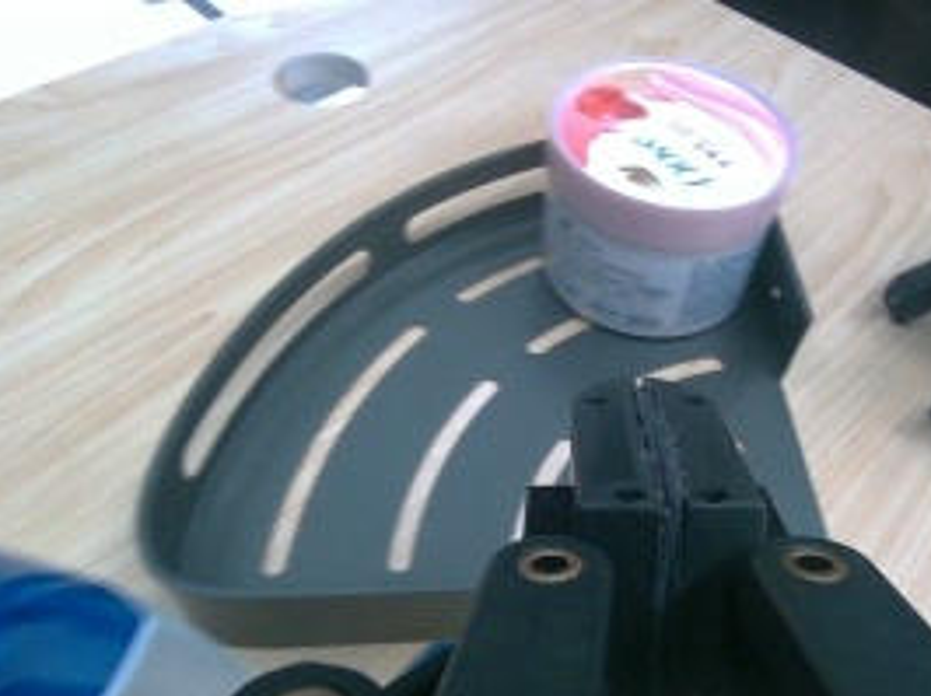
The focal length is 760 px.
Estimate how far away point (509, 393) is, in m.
0.299
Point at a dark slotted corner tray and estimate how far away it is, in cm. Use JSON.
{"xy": [414, 337], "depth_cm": 31.2}
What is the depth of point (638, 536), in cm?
8.4
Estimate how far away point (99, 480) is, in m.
0.262
